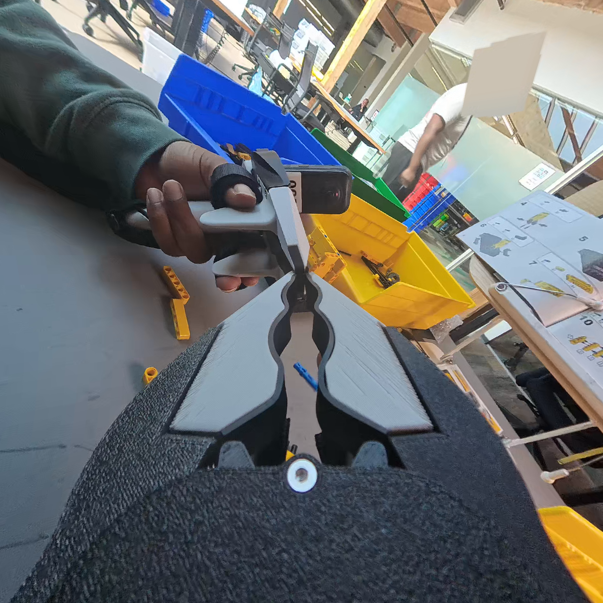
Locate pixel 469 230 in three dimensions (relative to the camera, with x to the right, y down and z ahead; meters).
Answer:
(0.259, -0.112, 0.413)

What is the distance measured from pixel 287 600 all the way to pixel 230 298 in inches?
10.15

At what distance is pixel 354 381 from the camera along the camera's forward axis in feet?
0.248

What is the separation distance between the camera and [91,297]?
0.198 m

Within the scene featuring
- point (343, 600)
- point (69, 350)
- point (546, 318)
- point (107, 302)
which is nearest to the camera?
point (343, 600)

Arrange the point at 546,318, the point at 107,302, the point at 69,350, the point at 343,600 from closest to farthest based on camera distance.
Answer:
1. the point at 343,600
2. the point at 69,350
3. the point at 107,302
4. the point at 546,318

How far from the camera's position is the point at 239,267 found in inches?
7.32

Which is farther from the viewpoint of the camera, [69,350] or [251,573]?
[69,350]

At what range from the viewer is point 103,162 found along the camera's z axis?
21.8cm

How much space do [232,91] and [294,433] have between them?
0.528m

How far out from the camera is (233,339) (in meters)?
0.090

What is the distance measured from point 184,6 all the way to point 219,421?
10.266 ft

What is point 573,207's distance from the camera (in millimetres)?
349

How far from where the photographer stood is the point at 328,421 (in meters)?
0.075

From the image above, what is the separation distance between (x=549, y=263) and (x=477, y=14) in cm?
629.6

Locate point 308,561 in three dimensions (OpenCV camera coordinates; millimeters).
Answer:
(1, 40, 42)

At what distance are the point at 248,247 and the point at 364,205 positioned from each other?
0.344m

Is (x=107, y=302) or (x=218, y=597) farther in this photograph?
(x=107, y=302)

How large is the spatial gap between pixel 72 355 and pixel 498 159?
16.967 feet

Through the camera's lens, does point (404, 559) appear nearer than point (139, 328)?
Yes

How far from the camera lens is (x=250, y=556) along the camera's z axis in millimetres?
42

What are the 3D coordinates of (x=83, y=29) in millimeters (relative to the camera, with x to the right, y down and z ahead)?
(-1694, -2111, 2101)

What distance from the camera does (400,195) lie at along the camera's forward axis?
93.19 inches
